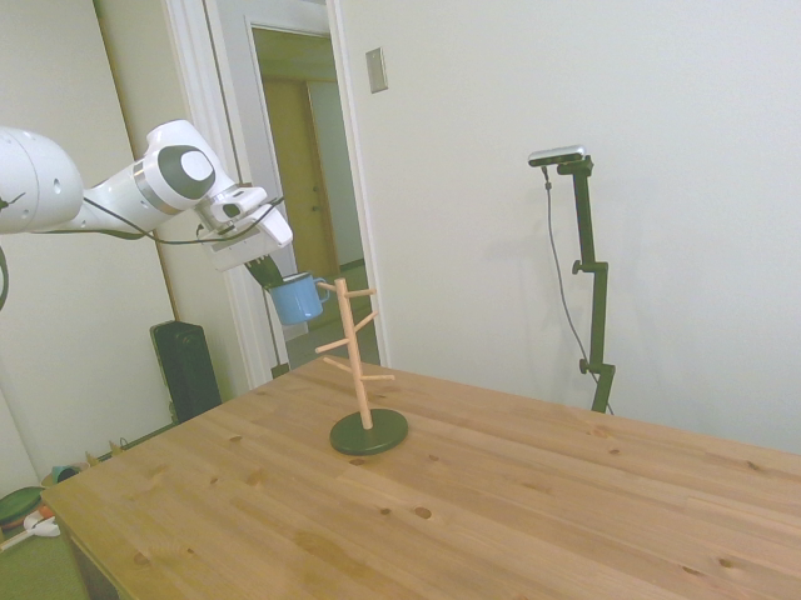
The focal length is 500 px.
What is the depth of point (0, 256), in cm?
41.8
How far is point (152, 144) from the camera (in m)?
0.746
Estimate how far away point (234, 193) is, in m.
0.832
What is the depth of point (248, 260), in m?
0.893
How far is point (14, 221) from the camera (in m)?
0.495
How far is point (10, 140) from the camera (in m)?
0.485
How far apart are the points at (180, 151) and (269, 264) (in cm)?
24.3
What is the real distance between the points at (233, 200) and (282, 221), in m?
0.083
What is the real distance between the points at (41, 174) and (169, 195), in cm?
21.9
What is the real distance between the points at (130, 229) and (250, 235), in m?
0.179
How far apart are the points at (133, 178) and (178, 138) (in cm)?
10.0
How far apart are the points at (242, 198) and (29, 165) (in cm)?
33.3
